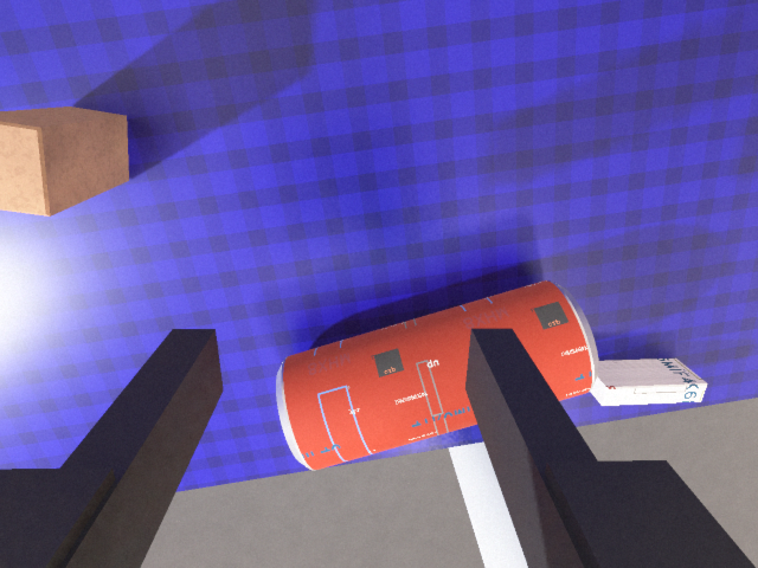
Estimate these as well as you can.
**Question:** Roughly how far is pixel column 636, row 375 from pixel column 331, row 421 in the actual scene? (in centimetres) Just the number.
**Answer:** 16.0

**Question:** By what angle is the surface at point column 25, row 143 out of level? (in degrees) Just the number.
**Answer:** 0

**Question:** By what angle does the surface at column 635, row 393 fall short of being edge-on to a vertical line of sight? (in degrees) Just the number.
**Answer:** 87

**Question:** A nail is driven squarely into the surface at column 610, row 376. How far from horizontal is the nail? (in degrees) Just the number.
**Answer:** 0

